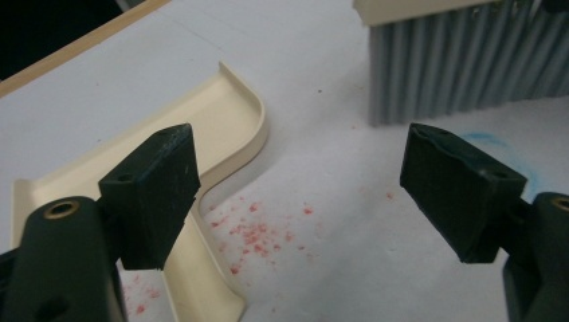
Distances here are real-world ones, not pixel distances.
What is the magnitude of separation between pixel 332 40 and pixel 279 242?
0.179 meters

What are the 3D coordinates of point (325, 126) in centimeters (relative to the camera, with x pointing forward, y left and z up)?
(19.7, -2.7, 2.3)

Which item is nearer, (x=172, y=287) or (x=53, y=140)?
(x=172, y=287)

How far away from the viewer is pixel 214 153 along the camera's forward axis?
0.663 feet

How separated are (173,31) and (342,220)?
28.4cm

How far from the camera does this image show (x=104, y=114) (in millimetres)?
259

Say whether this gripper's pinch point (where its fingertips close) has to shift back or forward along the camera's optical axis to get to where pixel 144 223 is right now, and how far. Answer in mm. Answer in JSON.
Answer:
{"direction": "back", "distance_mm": 35}

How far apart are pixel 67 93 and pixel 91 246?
308 mm

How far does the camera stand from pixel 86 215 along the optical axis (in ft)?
0.219

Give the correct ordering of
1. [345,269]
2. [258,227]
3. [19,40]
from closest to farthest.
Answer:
[345,269], [258,227], [19,40]

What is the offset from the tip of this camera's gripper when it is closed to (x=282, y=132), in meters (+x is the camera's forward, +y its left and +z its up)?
(0.095, 0.006, 0.016)

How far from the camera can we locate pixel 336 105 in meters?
0.206

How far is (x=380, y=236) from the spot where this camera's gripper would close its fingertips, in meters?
0.074

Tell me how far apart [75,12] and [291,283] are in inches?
68.01

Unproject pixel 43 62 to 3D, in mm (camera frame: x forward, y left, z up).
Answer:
(381, 318, 131)

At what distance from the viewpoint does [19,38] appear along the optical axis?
1319 mm

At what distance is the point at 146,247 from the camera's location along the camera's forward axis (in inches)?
2.94

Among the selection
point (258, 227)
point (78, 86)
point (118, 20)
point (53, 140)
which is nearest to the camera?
point (258, 227)

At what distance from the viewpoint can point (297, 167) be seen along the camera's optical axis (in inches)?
7.22

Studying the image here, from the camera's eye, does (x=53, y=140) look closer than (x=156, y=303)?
No

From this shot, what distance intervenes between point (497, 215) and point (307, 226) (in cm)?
10.1

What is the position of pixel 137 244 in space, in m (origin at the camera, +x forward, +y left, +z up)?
(0.075, 0.038, -0.022)

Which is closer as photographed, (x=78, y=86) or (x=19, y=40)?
(x=78, y=86)

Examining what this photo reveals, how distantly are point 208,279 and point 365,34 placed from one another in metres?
0.222

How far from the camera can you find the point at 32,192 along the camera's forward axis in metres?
0.214

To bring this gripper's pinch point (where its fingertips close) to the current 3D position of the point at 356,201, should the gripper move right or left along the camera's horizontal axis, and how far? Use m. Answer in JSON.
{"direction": "right", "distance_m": 0.035}

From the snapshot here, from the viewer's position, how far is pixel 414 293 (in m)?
0.131
